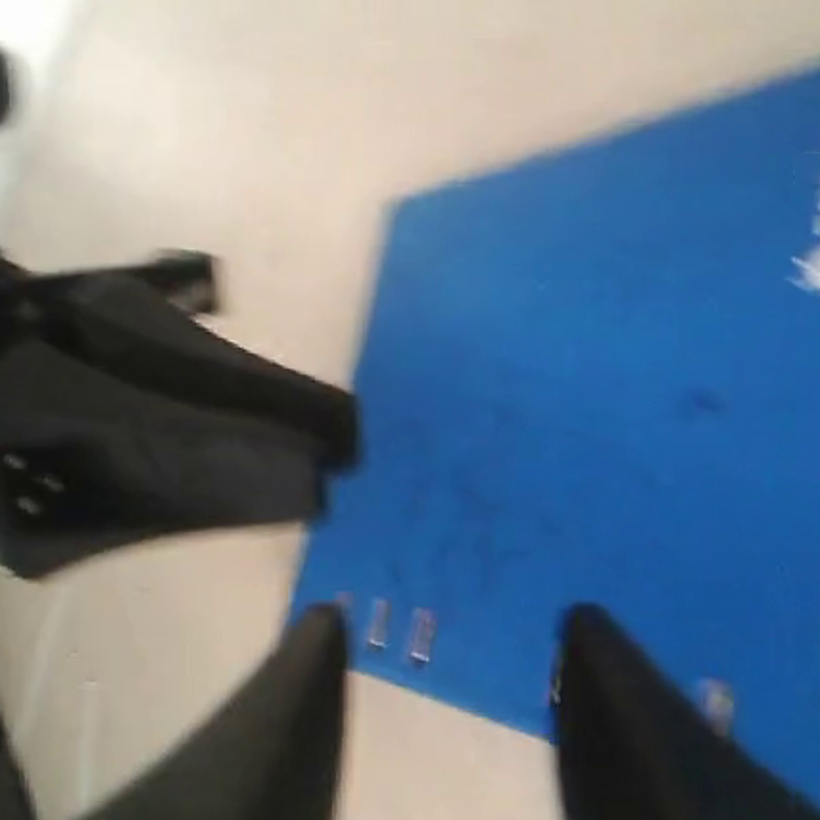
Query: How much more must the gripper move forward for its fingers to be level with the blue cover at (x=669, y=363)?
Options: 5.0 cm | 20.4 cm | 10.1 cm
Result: 10.1 cm
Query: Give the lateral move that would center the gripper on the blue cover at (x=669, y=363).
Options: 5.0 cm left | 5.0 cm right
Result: 5.0 cm right
